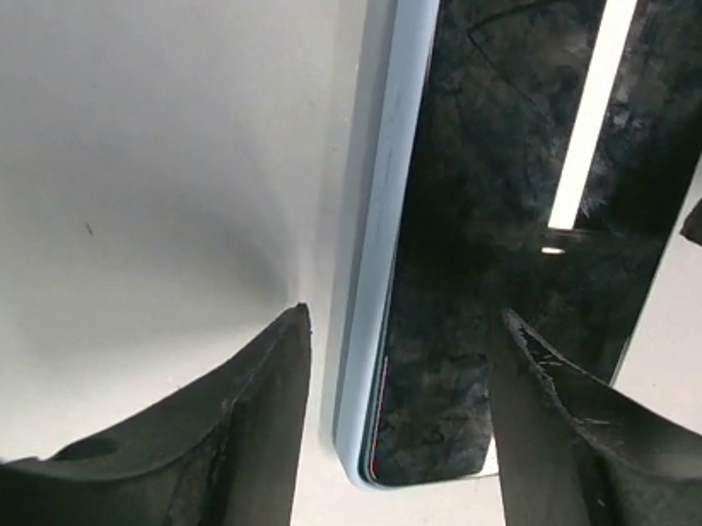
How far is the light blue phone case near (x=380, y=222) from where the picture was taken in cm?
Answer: It's roughly 14.3 centimetres from the lens.
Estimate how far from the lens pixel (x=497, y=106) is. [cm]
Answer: I'd say 13.1 centimetres.
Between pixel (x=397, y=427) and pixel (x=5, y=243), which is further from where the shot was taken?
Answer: Pixel (x=397, y=427) is further.
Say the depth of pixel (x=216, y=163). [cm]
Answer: Depth: 13.0 centimetres.
